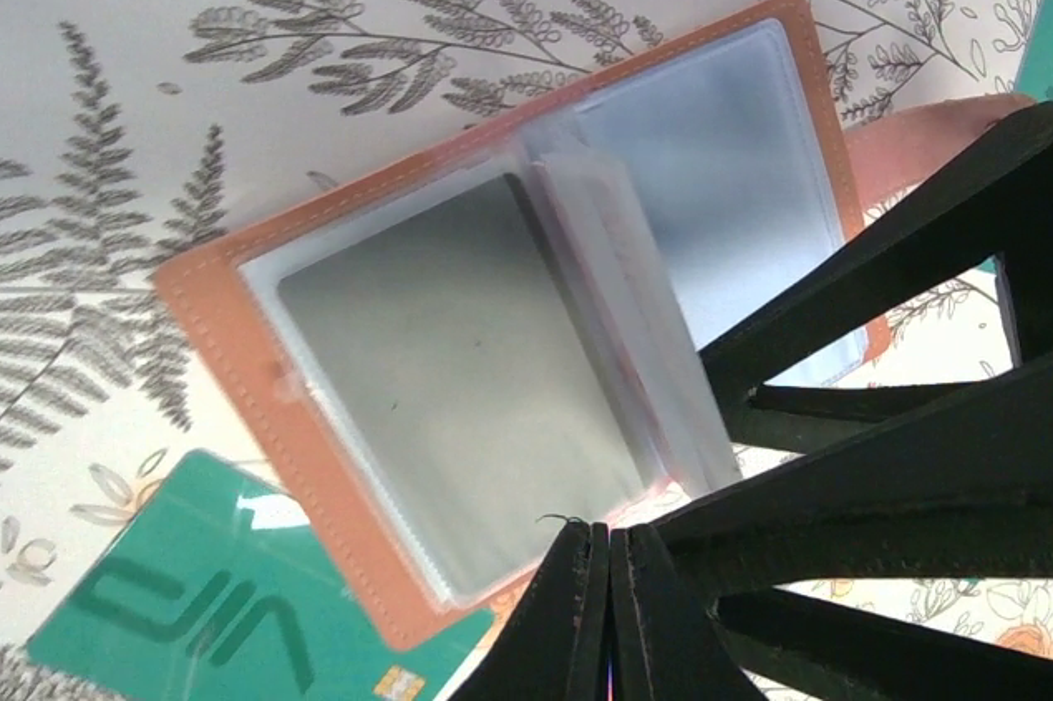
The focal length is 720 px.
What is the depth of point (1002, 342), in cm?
23.4
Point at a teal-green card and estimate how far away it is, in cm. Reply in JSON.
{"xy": [208, 613], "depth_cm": 15.7}
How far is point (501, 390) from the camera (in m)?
0.17
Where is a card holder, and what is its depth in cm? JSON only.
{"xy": [491, 410], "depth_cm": 16.9}
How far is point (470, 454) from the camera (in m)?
0.17
